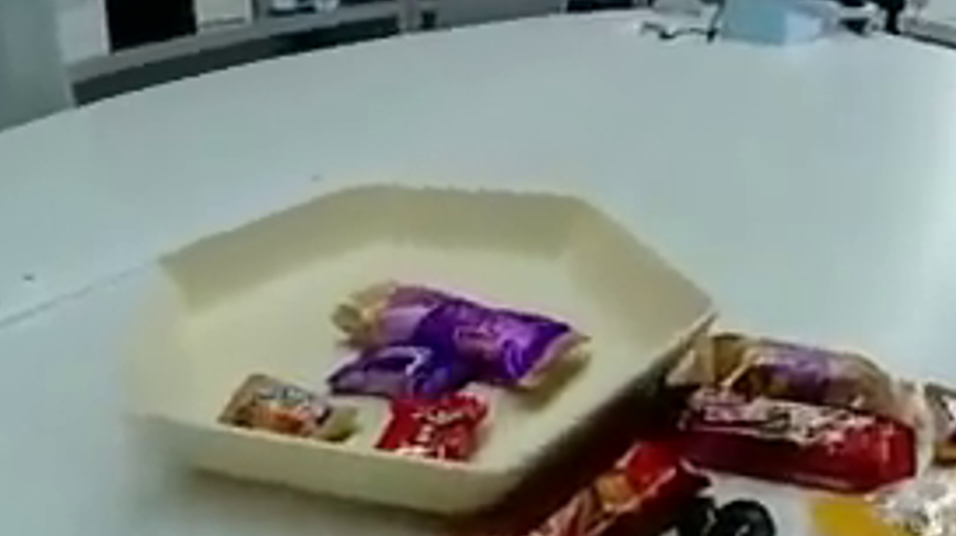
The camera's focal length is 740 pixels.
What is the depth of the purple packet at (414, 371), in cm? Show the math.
Actual span: about 4.7 cm
Opposite edges: (334, 371), (470, 371)
Span in pixels = 470 - 334 = 136 px
Distance = focal length * actual span / span in pixels = 740 * 4.7 / 136 = 25.6 cm
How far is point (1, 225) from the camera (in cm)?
43.3
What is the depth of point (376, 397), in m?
0.24
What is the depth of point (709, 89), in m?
0.73
